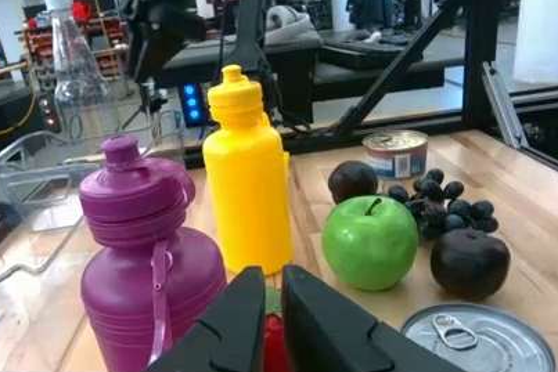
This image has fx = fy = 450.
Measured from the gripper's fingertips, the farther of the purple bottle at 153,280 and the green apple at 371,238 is the green apple.
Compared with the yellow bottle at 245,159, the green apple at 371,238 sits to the right in the photo.
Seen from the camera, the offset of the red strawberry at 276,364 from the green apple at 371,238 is 3 inches to the left, 3 inches down and 3 inches back.
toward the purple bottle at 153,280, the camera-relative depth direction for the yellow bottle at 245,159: closer
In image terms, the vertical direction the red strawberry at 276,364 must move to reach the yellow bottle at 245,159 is up.
